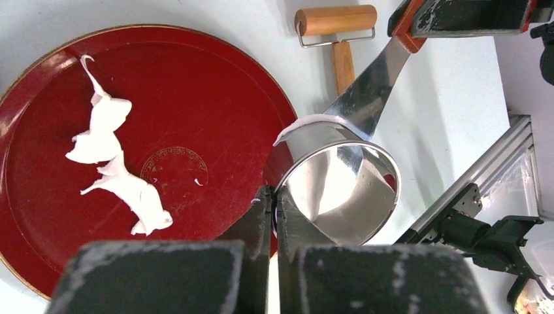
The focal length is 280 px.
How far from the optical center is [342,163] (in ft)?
0.52

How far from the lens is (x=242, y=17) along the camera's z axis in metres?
0.31

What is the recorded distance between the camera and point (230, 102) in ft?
1.04

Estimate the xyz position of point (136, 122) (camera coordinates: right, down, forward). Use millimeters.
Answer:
(-142, -35, 280)

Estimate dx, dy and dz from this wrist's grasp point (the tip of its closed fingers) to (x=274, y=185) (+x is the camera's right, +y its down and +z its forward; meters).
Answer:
(-0.001, -0.005, -0.012)

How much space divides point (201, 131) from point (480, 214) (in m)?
0.60

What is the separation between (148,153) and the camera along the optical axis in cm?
29.0

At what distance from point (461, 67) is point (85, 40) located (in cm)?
54.3

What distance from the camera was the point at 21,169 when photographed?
0.810ft

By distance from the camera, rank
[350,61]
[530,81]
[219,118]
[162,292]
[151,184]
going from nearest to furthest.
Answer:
[162,292], [151,184], [219,118], [350,61], [530,81]

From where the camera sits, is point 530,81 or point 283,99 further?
point 530,81

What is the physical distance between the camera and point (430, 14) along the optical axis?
17.7cm

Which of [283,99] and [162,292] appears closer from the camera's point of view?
[162,292]

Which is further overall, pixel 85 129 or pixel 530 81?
pixel 530 81

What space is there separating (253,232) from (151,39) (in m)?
0.25

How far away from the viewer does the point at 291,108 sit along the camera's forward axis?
0.33m

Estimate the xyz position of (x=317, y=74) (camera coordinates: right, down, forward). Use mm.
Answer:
(50, -106, 363)

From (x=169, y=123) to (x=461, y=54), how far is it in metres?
0.48

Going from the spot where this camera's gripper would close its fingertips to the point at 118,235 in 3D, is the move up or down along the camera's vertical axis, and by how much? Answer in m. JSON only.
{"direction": "down", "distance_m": 0.062}

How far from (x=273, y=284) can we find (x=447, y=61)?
1.695 feet

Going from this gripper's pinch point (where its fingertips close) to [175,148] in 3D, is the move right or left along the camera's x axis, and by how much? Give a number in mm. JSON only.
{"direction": "left", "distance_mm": 109}

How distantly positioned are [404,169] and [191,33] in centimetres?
37.7

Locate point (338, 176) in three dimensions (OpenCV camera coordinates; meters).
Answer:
(0.034, 0.011, 0.161)

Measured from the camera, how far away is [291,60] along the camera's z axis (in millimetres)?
343

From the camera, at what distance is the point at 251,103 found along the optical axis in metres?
0.33

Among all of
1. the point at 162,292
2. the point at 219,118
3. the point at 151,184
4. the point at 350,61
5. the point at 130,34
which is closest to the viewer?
the point at 162,292

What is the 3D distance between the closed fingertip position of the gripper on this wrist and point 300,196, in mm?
15
